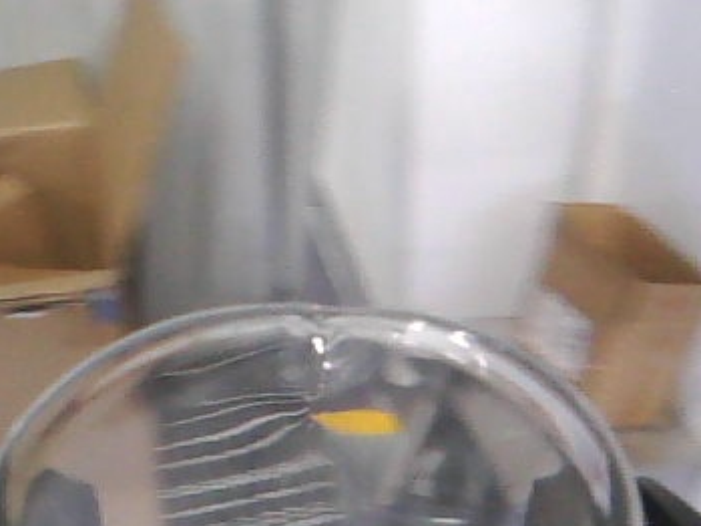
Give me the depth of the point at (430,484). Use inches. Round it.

Maybe 5 in.

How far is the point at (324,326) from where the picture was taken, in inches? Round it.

The depth is 5 in.

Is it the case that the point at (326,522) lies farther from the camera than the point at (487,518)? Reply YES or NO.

YES

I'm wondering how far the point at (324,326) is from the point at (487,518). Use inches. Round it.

1 in

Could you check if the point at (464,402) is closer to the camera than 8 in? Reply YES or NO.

YES

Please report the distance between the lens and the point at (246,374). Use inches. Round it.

5 in or so.

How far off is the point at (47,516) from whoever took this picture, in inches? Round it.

Approximately 4 in.

